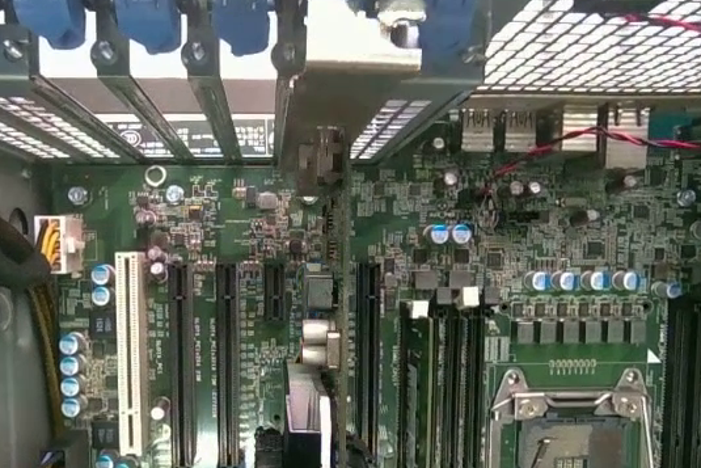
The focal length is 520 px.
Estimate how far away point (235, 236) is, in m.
0.226
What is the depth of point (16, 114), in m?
0.145
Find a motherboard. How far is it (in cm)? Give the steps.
Position in the image: (511, 296)
Edges: (59, 302), (667, 356)
Span in the image = √((667 - 59)² + (356 - 302)²) = 610 px
True span ≈ 27.7 cm
Depth = focal length × true span / span in the image = 520 × 27.7 / 610 = 23.6 cm
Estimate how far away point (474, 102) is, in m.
0.198
